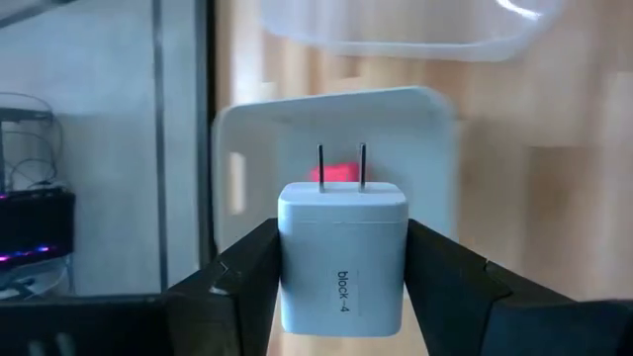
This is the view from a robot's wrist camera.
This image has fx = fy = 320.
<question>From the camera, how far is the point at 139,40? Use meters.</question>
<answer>roughly 1.794 meters</answer>
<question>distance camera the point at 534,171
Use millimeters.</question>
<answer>roughly 237 millimeters</answer>
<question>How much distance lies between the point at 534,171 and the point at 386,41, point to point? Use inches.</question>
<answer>roughly 6.4 inches</answer>
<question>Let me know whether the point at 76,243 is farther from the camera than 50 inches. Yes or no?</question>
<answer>yes</answer>
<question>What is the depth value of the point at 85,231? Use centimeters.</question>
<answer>roughly 229.9 centimeters</answer>
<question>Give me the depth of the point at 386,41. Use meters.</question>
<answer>roughly 0.283 meters</answer>
